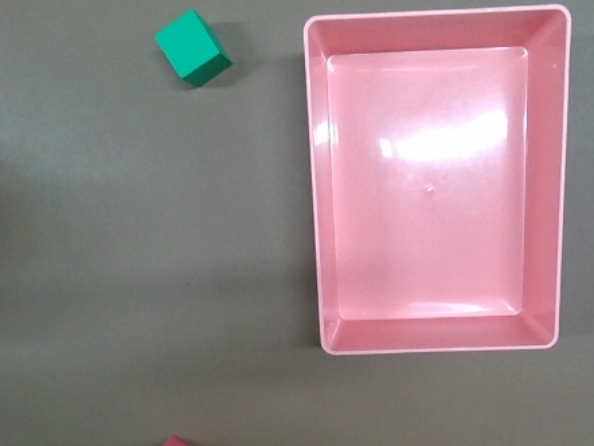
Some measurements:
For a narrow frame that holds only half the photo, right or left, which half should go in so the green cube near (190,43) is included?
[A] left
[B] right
A
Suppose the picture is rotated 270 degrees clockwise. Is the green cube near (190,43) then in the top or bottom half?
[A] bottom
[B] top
A
